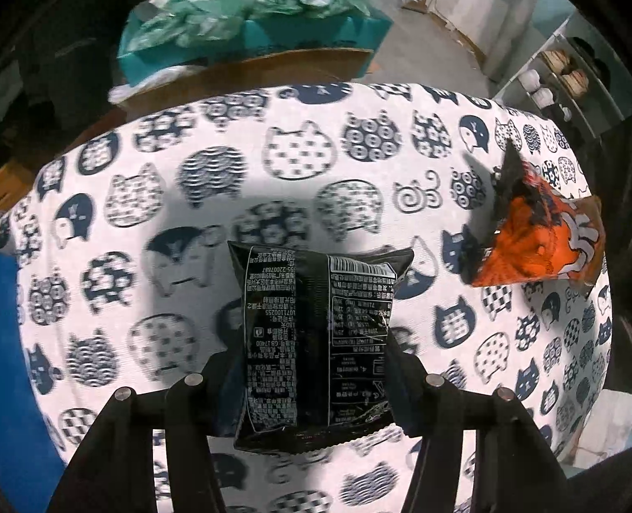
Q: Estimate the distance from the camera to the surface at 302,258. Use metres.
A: About 0.102 m.
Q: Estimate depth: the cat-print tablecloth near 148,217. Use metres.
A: About 0.121 m.
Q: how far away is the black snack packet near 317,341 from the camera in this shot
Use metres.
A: About 0.092 m.
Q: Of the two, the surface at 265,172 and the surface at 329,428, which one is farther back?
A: The surface at 265,172.
